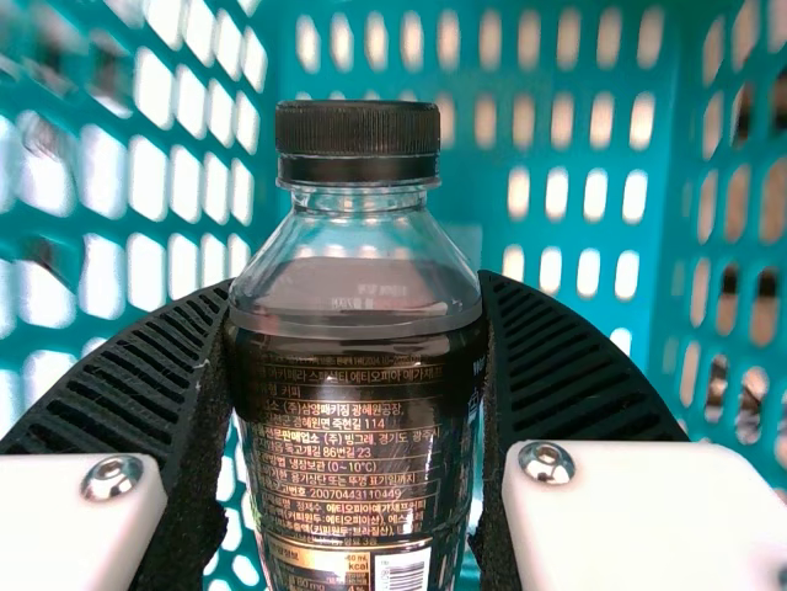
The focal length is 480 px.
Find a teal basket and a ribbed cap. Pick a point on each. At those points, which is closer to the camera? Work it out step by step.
Teal basket: pixel (612, 163), depth: about 22.6 cm
Ribbed cap: pixel (312, 128), depth: about 9.7 cm
Compare the depths: 9.7 < 22.6
Closer: ribbed cap
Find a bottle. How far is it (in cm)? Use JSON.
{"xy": [357, 329], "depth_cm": 9.5}
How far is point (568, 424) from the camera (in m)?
0.080
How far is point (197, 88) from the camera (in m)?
0.192
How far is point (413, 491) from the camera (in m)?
0.104
